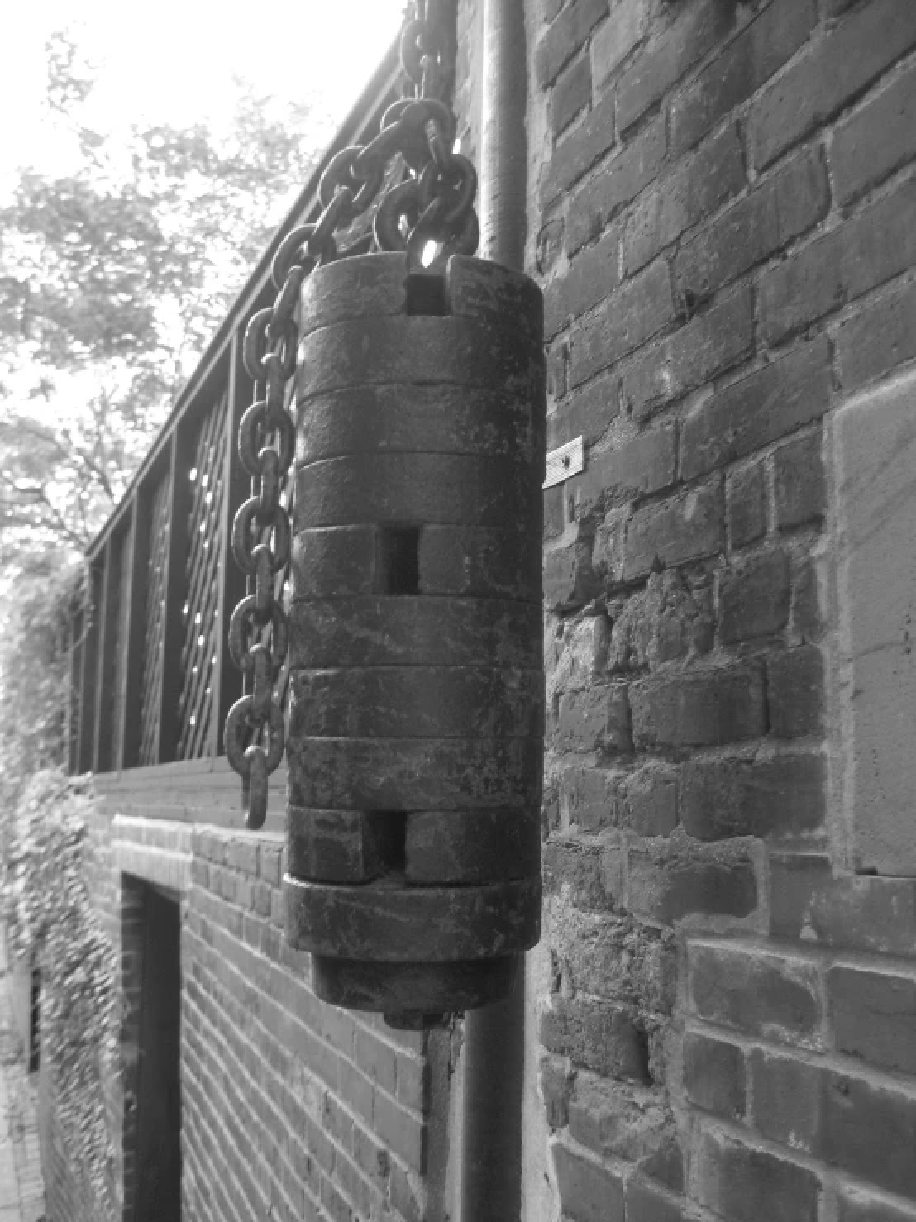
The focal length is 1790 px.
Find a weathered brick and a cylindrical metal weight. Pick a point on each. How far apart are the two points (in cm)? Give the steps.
Weathered brick: pixel (754, 227), depth: about 141.8 cm
Cylindrical metal weight: pixel (417, 637), depth: about 138.0 cm
Difference in the image plane: about 42.0 cm
Depth difference = 141.8 - 138.0 = 3.8 cm
Straight-line distance = sqrt(difference in the image plane^2 + depth difference^2) = sqrt(42.0^2 + 3.8^2) = 42.2 cm
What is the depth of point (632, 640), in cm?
155.1
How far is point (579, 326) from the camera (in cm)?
166.9
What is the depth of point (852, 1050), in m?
1.267
